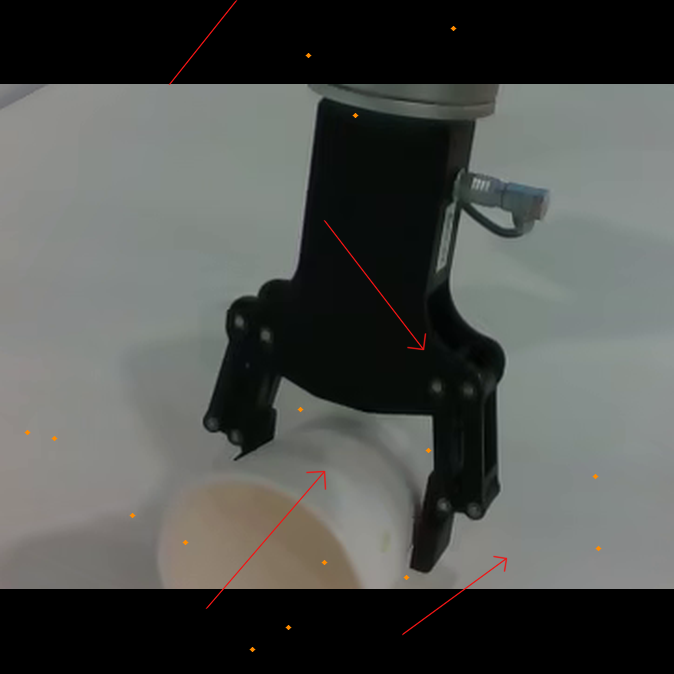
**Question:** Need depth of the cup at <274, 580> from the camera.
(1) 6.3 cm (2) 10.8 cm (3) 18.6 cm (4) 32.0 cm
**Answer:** (4) 32.0 cm

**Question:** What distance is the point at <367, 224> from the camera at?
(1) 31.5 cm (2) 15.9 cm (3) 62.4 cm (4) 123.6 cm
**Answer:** (1) 31.5 cm

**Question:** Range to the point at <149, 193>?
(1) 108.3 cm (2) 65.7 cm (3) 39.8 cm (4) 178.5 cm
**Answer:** (2) 65.7 cm

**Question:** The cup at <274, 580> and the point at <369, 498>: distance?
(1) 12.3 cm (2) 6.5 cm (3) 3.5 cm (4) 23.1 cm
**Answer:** (3) 3.5 cm

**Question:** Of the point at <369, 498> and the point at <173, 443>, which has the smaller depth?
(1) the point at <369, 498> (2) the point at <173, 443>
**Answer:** (1) the point at <369, 498>

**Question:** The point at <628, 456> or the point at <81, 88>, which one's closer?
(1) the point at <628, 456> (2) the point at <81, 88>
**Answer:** (1) the point at <628, 456>

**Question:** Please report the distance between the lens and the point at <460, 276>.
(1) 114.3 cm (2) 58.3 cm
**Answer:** (2) 58.3 cm

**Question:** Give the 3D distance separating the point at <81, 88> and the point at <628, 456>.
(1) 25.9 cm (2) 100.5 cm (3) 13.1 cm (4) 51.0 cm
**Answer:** (4) 51.0 cm

